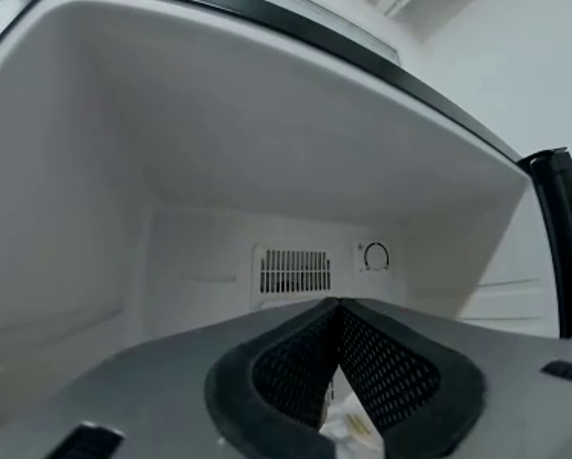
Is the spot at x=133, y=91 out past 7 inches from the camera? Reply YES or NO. NO
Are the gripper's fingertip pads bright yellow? No, the fingertip pads are black.
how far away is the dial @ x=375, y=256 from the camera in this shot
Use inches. 12.4
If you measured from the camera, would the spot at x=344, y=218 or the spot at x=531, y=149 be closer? spot at x=344, y=218
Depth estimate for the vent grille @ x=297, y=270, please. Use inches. 10.8
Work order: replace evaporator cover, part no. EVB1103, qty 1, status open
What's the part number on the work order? EVB1103
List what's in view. Gripper, pale compartment, slotted grille, round fitting, whitish item
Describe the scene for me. The camera looks into a pale, mostly empty compartment that resembles the inside of a freezer or fridge. There's a slotted panel and a small round fitting on the back wall. A dark two-fingered gripper is in the foreground, with something whitish partly visible between its fingers.
